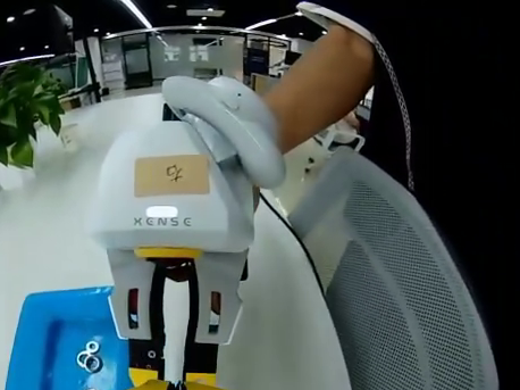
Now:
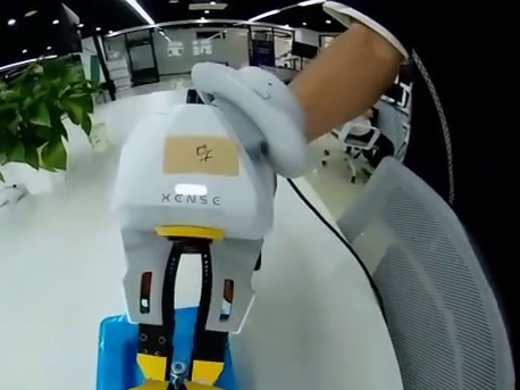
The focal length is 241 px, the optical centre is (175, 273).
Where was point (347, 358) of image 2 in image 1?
[277, 356]
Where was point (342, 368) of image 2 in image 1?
[269, 367]
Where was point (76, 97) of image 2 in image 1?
[45, 99]
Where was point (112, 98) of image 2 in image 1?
[98, 100]
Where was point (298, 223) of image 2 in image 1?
hidden
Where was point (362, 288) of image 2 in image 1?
[306, 283]
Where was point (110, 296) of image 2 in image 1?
[49, 281]
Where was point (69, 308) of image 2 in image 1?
[15, 291]
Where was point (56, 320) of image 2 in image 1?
[2, 301]
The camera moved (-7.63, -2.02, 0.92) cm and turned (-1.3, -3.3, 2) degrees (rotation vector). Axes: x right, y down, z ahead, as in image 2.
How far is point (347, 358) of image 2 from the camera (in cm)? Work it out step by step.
Match in image 1: (277, 356)
Lens distortion: too large to triangulate
Depth by eye ≈ 21.4 cm
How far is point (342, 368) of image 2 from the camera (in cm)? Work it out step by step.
Match in image 1: (269, 367)
Lens distortion: too large to triangulate
Depth by eye ≈ 20.8 cm
